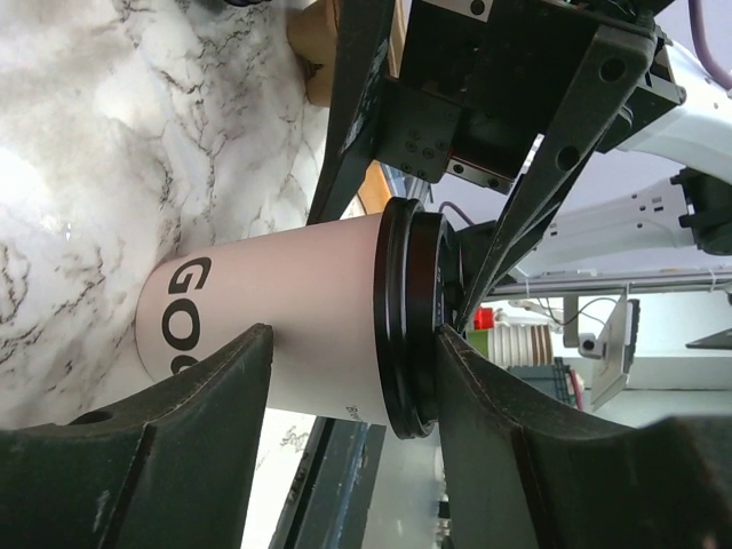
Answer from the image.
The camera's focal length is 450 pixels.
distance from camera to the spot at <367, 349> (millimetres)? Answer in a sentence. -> The spot at <367, 349> appears at a camera distance of 135 mm.
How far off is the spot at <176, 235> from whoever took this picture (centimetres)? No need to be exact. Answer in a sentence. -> Relative to the camera, the spot at <176, 235> sits at a depth of 20 cm.
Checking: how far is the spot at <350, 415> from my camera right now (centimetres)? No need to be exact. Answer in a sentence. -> The camera sees the spot at <350, 415> at a depth of 15 cm.
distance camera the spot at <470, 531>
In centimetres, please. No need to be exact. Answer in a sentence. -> Seen from the camera, the spot at <470, 531> lies at a depth of 9 cm.
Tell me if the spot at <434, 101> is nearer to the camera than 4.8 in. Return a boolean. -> false
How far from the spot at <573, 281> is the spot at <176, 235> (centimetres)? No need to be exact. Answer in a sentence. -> The Euclidean distance from the spot at <176, 235> to the spot at <573, 281> measures 87 cm.
